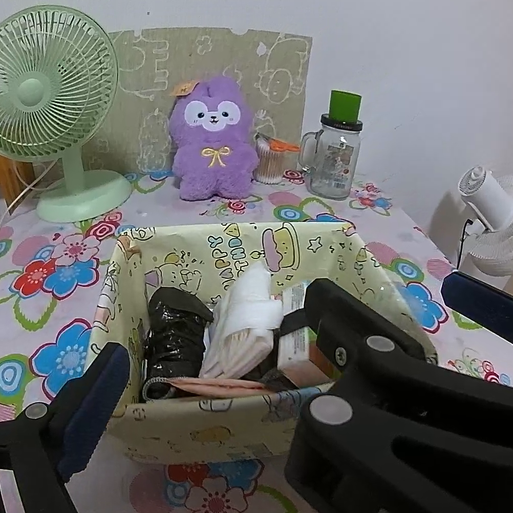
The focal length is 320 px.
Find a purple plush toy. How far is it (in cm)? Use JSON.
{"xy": [210, 124], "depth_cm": 46.1}
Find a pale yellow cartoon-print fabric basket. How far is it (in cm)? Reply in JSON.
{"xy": [201, 260], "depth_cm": 25.6}
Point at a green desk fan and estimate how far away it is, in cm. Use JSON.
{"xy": [42, 77], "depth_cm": 26.6}
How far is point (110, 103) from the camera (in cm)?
34.7
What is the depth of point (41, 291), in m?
0.310
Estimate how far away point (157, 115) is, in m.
0.530
